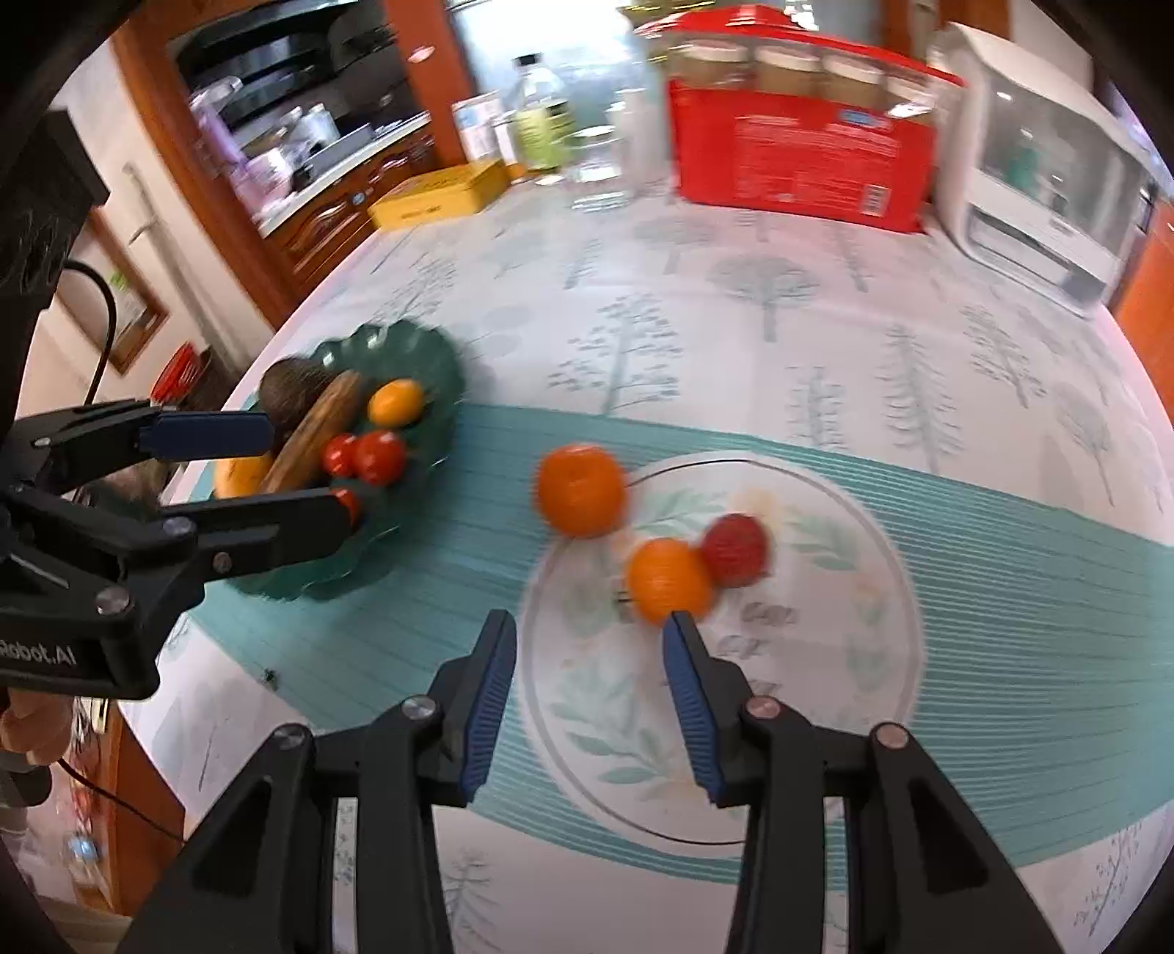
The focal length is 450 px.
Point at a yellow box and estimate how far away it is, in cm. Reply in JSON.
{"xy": [462, 190], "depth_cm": 44.9}
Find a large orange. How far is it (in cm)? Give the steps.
Position in the image: (580, 494)
Edges: (580, 444), (580, 536)
Span in the image = 536 - 444 = 92 px
True span ~ 4.4 cm
Depth = focal length * true span / span in the image = 450 * 4.4 / 92 = 21.5 cm
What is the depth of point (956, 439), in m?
0.218
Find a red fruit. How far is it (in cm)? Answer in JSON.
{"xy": [735, 544], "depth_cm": 18.8}
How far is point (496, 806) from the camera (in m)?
0.170
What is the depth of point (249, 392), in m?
0.384
